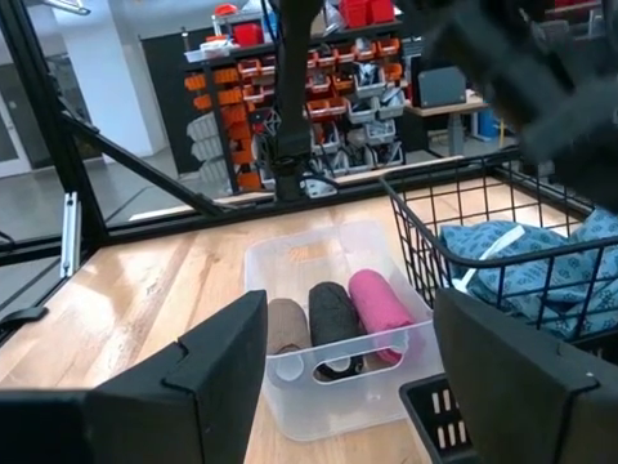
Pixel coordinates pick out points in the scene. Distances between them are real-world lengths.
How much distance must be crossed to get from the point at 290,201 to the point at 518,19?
53.4 centimetres

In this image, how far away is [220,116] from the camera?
2.59m

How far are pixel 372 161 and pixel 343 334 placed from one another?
217.6 centimetres

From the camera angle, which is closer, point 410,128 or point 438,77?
point 438,77

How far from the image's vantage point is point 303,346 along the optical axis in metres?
0.32

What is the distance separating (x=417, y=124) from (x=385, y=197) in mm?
2060

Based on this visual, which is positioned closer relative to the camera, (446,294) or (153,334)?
(446,294)

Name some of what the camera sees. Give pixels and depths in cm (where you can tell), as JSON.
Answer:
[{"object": "dark roll", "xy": [331, 316], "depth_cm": 35.6}, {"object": "brown roll", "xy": [286, 320], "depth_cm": 35.3}, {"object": "cloth", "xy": [514, 245]}, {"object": "pink roll", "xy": [383, 309], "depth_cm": 34.8}]

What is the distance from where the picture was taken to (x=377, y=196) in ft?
2.55

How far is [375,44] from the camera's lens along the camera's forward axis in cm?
222.0

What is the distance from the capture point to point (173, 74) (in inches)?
136.33

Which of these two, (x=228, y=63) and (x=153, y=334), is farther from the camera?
(x=228, y=63)

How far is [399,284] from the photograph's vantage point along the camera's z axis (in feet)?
1.34

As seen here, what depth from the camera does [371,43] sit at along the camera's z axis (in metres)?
2.22

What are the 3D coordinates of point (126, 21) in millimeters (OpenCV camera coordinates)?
(-1713, -1979, 3890)

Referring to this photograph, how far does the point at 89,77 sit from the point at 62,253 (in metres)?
4.10

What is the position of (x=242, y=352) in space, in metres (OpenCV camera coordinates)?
(-0.013, 0.023, 0.080)

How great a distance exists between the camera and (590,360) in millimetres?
66
